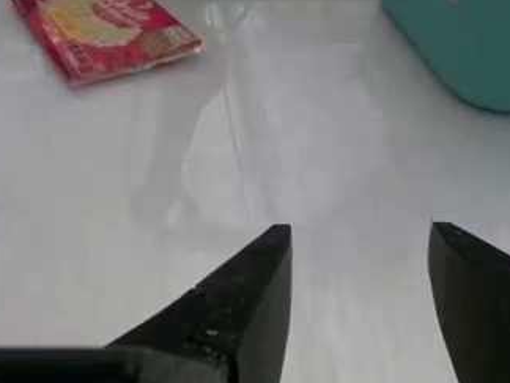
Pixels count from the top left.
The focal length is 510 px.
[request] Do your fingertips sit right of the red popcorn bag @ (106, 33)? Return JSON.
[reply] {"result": true}
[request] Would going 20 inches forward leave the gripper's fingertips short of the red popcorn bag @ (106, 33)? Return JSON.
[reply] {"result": false}
